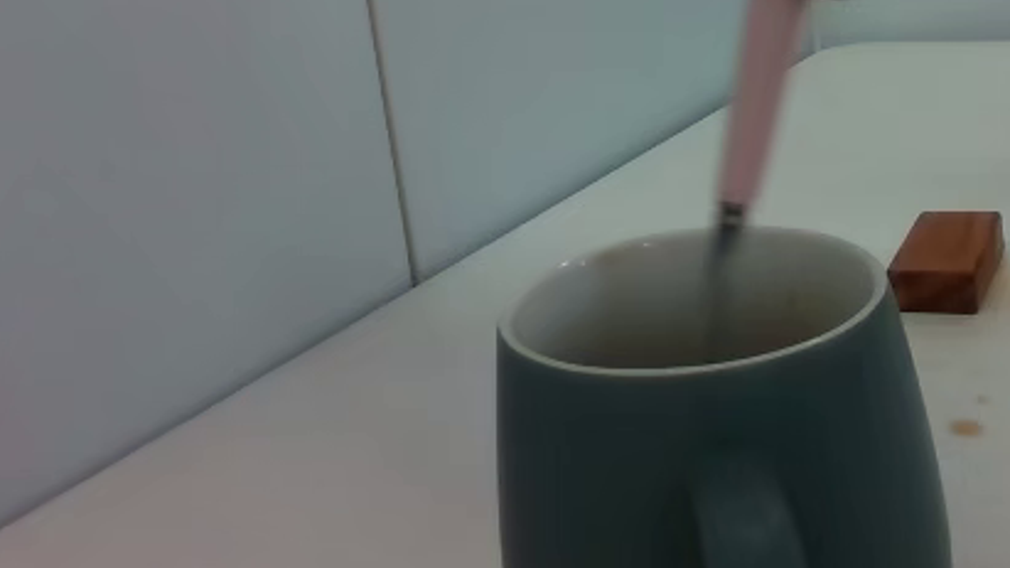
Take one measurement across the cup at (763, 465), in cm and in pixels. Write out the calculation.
Physical span ~ 8.4 cm
Opposite edges: (499, 472), (933, 462)
Span in pixels = sqrt((933 - 499)**2 + (472 - 462)**2) = 434 px
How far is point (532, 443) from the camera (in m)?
0.28
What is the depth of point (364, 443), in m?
0.46
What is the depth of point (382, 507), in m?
0.41
